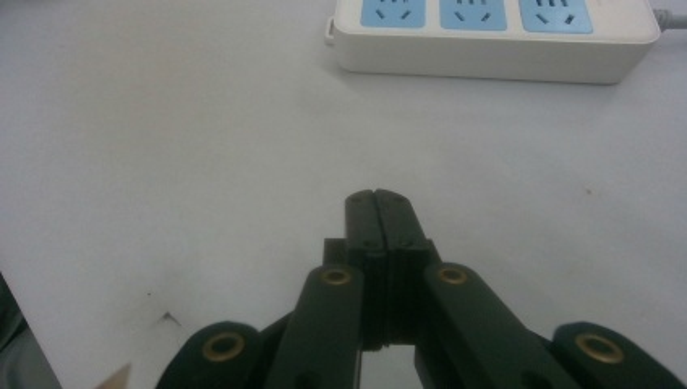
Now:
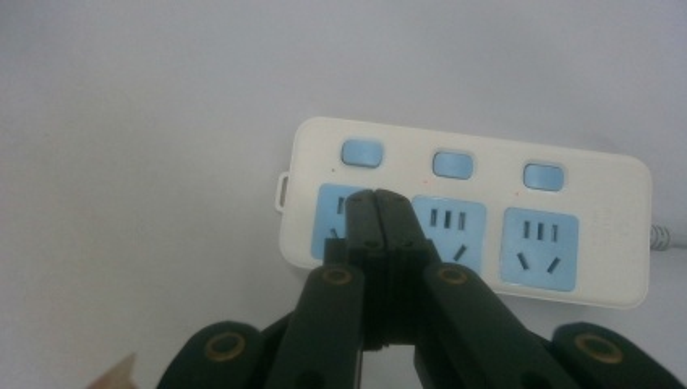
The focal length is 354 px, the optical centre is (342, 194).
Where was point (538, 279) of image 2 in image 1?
[559, 27]
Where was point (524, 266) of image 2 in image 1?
[543, 21]
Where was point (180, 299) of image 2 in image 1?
[239, 102]
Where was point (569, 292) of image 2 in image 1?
[589, 34]
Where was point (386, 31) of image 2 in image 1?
out of view
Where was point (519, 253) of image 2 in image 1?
[537, 14]
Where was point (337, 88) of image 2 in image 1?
out of view
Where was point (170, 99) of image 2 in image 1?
out of view
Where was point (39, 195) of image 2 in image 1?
[128, 44]
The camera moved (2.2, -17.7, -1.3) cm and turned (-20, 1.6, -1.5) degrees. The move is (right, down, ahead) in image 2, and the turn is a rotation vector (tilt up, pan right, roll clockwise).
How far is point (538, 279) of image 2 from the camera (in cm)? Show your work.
Match in image 1: (559, 27)
Lens distortion: small
Corrected for the turn = (559, 27) rotated by (20, -1.6, 1.5) degrees = (610, -149)
Shift in y = -149 - 279 = -428 px
Pixels from centre = -149 - 194 = -343 px
Depth = (focal length * move down - pixels from centre * move ahead) / shift = (354 * (-17.7) - (-343) * (-1.3)) / (-428) = (-6265.8 - 445.9) / (-428) = -6711.7 / (-428) = 15.7 cm
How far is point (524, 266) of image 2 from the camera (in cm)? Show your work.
Match in image 1: (543, 21)
Lens distortion: small
Corrected for the turn = (543, 21) rotated by (20, -1.6, 1.5) degrees = (593, -160)
Shift in y = -160 - 266 = -426 px
Pixels from centre = -160 - 194 = -354 px
Depth = (focal length * move down - pixels from centre * move ahead) / shift = (354 * (-17.7) - (-354) * (-1.3)) / (-426) = (-6265.8 - 460.2) / (-426) = -6726 / (-426) = 15.8 cm
